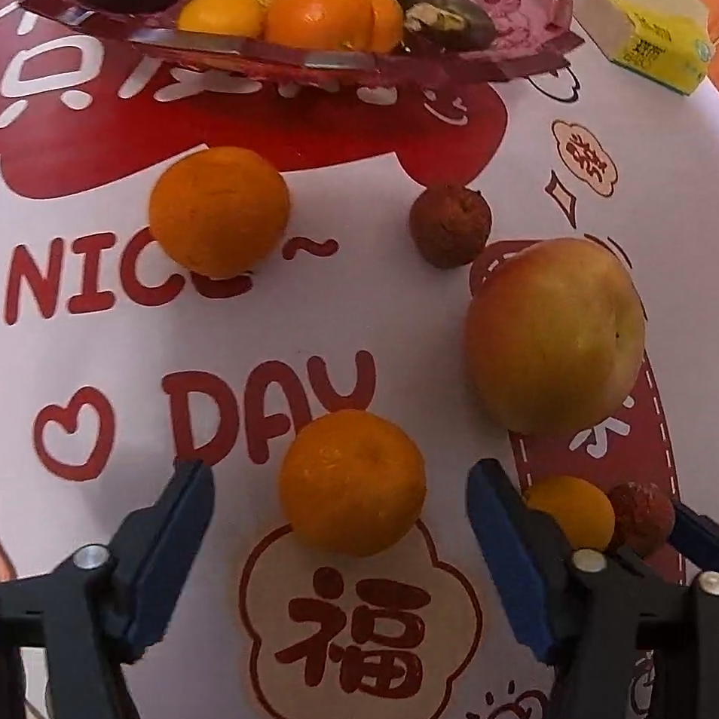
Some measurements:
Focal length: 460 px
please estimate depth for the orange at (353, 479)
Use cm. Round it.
11 centimetres
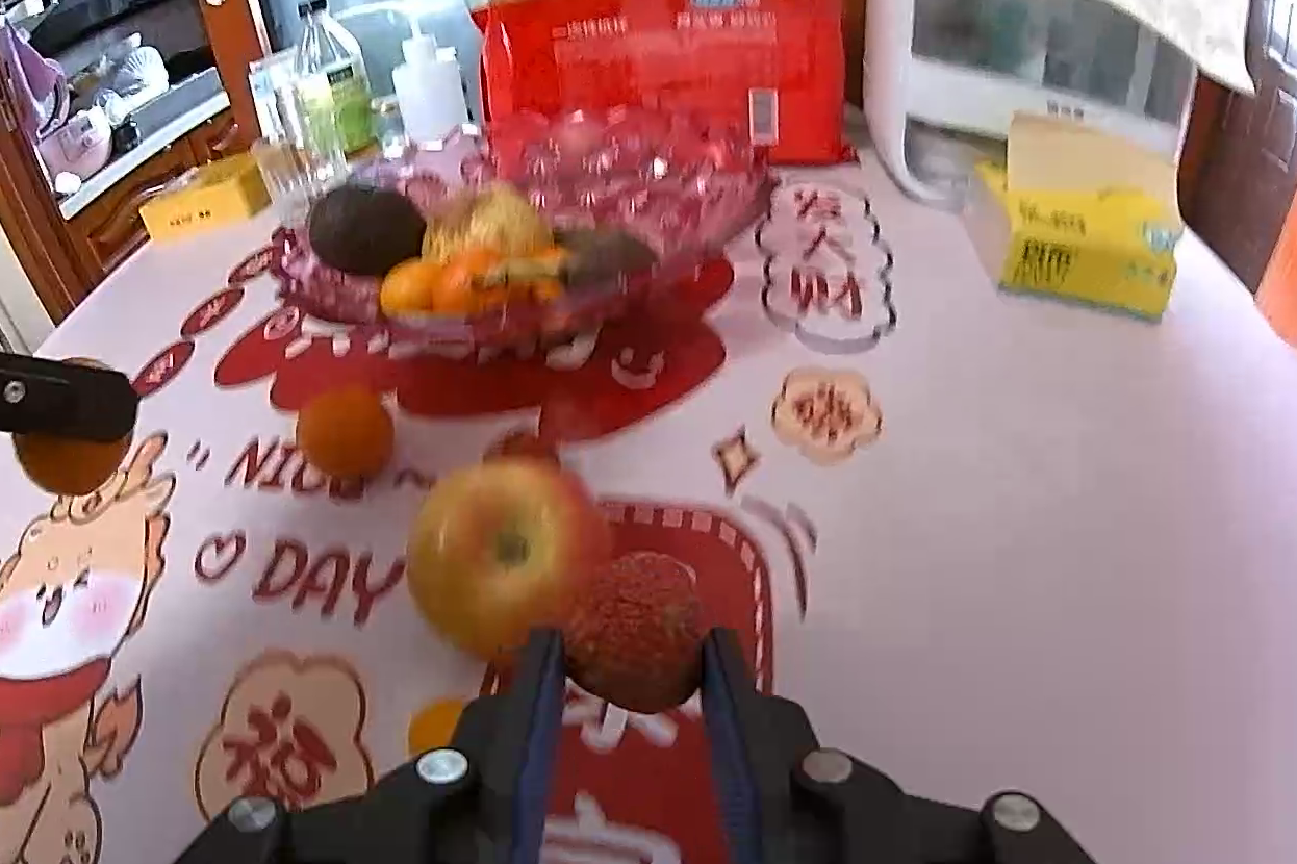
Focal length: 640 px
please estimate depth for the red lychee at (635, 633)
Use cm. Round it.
11 centimetres
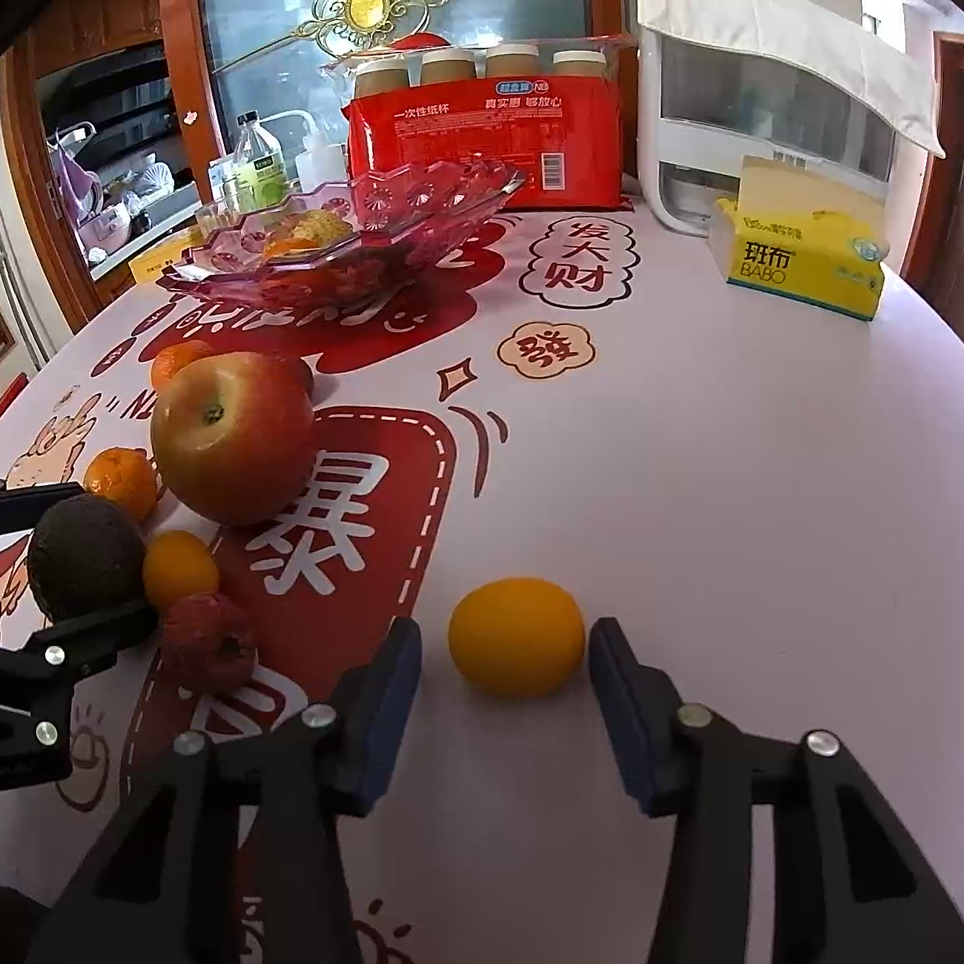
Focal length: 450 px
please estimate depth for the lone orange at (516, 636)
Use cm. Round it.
10 centimetres
